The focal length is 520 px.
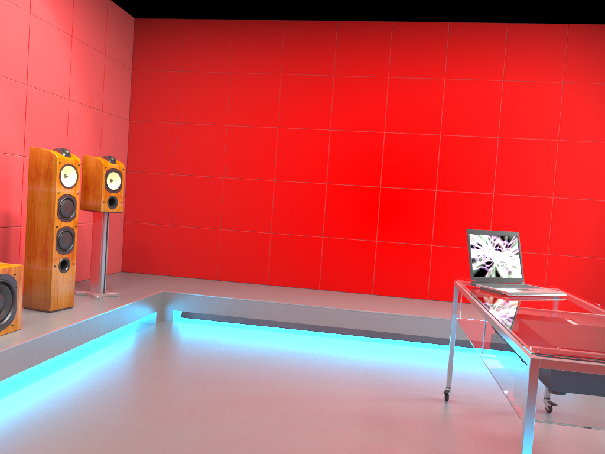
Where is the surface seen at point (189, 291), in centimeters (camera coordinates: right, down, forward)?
(-95, 54, 442)

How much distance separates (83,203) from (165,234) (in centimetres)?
130

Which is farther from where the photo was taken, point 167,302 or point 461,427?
point 167,302

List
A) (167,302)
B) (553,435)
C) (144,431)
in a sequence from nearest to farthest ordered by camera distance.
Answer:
1. (144,431)
2. (553,435)
3. (167,302)

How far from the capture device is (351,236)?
4873 mm

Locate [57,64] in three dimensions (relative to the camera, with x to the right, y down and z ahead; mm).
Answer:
(-1876, -1243, 4014)

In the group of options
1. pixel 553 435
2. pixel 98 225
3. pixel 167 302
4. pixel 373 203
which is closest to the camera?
pixel 553 435

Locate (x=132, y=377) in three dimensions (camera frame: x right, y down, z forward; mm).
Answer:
(-965, 854, 2977)

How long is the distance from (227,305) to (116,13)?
286cm

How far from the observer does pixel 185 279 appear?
16.4 feet

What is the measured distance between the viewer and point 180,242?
5.13 m

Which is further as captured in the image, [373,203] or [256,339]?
[373,203]

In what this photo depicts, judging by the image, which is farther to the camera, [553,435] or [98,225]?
[98,225]

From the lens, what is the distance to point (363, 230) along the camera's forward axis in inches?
191

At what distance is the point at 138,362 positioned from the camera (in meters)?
3.25

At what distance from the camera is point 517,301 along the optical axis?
2.27 metres

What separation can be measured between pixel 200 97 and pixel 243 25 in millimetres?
784

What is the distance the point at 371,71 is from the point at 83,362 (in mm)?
3391

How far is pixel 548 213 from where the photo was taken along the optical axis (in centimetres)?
460

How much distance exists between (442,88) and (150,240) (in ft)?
10.3

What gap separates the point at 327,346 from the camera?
390 cm

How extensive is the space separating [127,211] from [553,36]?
4242 millimetres

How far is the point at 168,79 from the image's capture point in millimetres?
5097
